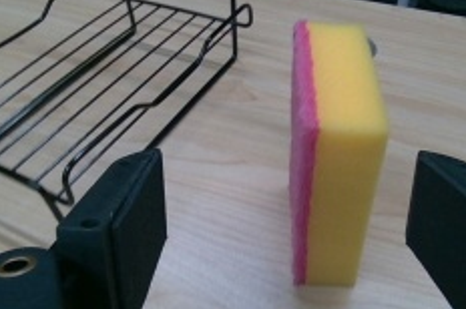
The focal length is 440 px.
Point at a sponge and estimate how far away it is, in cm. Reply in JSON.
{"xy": [340, 123], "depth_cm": 14.4}
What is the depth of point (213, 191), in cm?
26.7
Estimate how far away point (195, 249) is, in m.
0.240
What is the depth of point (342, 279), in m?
0.214
